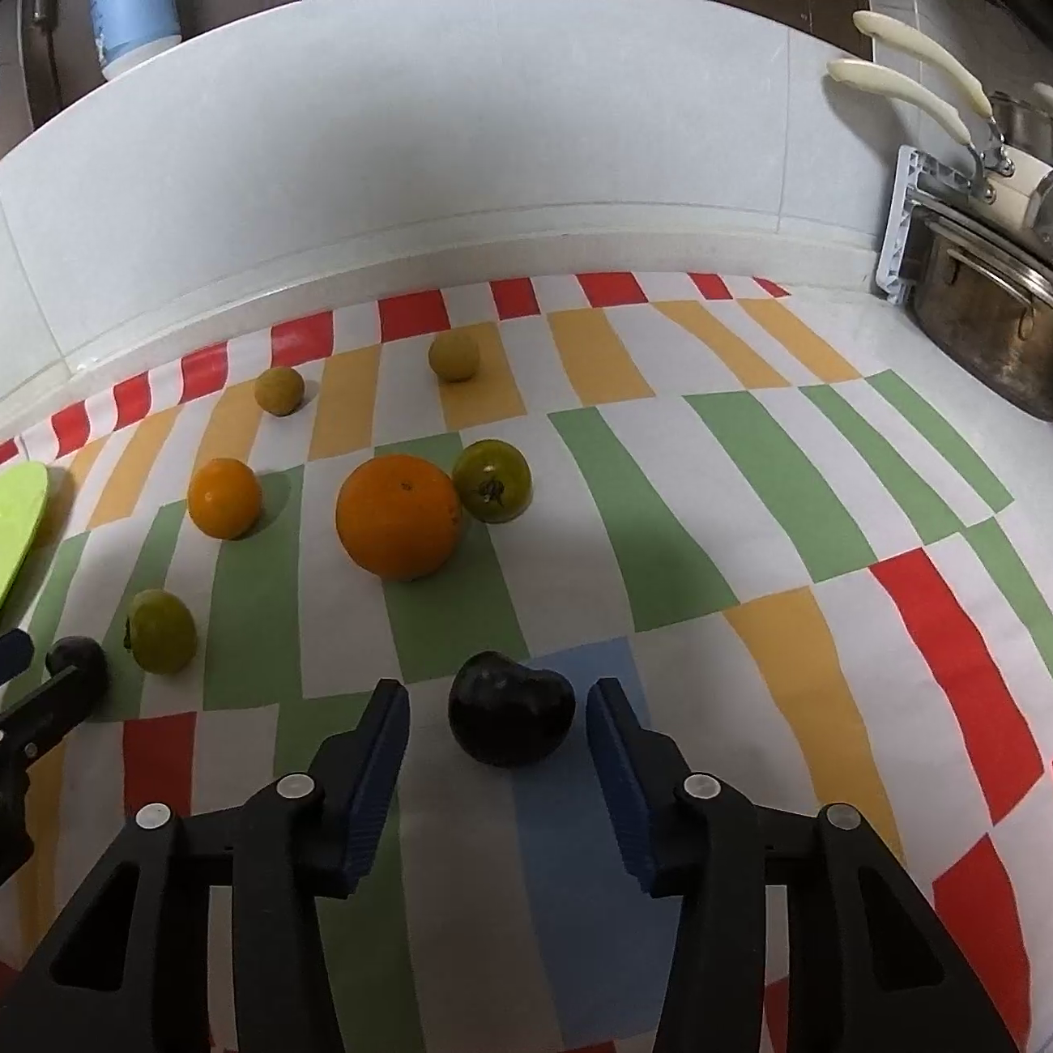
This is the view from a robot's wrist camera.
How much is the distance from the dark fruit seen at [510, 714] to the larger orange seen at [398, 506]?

0.070 meters

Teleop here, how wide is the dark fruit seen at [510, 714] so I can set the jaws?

0.029 meters

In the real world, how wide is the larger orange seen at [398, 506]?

0.039 meters

